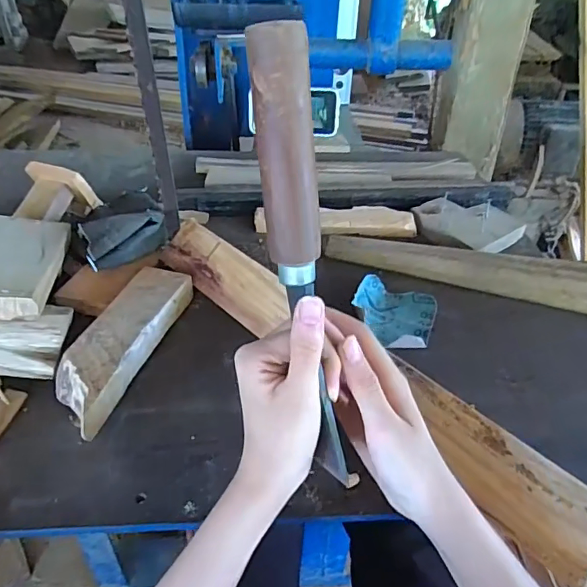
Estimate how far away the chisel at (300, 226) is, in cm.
27.4
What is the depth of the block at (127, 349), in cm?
45.6
